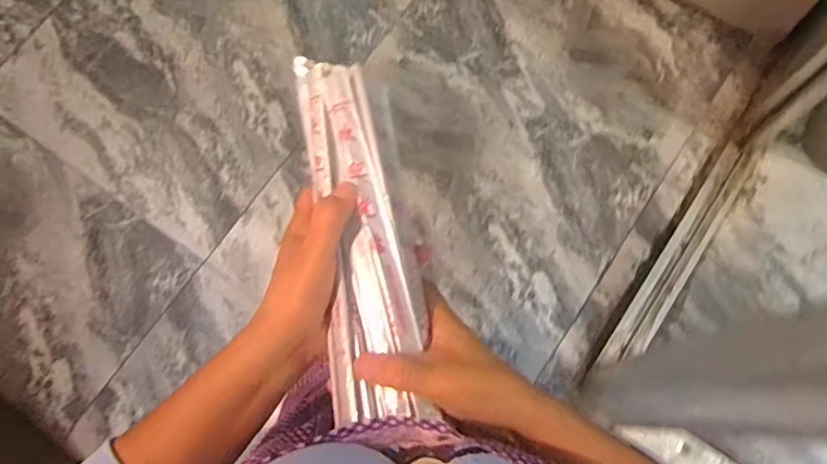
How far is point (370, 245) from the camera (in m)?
0.409
